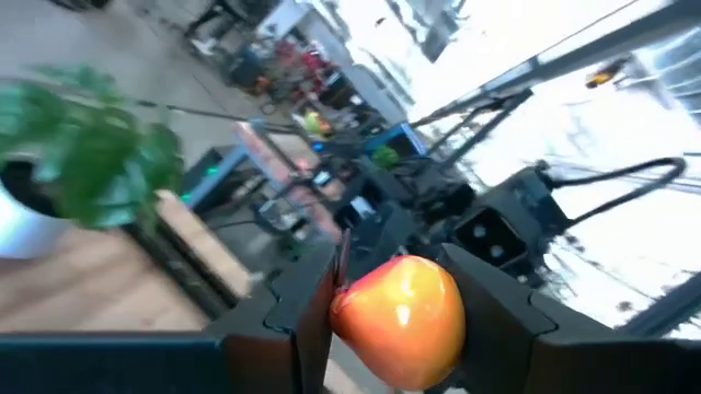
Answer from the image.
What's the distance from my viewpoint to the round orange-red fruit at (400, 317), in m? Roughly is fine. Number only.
0.08
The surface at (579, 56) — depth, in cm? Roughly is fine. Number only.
192
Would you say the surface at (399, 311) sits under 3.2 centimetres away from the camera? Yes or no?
no
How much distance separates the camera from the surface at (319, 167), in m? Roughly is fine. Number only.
1.50
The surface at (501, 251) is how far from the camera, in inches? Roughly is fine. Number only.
10
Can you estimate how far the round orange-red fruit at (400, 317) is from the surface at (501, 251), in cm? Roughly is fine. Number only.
20
